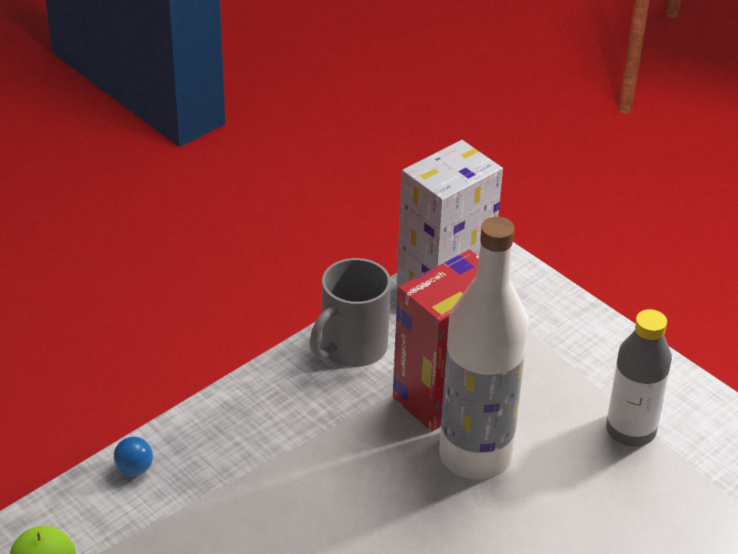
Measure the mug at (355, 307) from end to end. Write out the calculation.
True size ≈ 11.7 cm
Opposite edges: (344, 365), (366, 259)
Size in pixels = √((366 - 344)² + (365 - 259)²) = 108 px
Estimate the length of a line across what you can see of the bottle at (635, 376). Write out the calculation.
True size ≈ 5.3 cm
Opposite edges: (615, 372), (667, 383)
Size in pixels = √((667 - 615)² + (383 - 372)²) = 53 px
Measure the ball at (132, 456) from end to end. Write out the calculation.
True size ≈ 3.9 cm
Opposite edges: (119, 470), (147, 442)
Size in pixels = √((147 - 119)² + (470 - 442)²) = 40 px
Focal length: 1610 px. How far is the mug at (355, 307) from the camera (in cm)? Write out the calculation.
Depth = focal length × true size / size in pixels = 1610 × 11.7 / 108 = 174.4 cm
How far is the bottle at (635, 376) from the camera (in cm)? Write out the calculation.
Depth = focal length × true size / size in pixels = 1610 × 5.3 / 53 = 161.0 cm
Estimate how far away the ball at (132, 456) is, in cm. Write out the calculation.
Depth = focal length × true size / size in pixels = 1610 × 3.9 / 40 = 157.0 cm
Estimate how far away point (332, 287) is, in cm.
175.6
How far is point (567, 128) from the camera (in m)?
3.117
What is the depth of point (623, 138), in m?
3.099
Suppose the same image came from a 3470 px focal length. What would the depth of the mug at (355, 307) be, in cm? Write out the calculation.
Depth = focal length × true size / size in pixels = 3470 × 11.7 / 108 = 375.9 cm
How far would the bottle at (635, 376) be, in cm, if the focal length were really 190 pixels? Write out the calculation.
Depth = focal length × true size / size in pixels = 190 × 5.3 / 53 = 19.0 cm
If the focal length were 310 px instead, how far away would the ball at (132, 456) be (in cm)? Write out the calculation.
Depth = focal length × true size / size in pixels = 310 × 3.9 / 40 = 30.2 cm
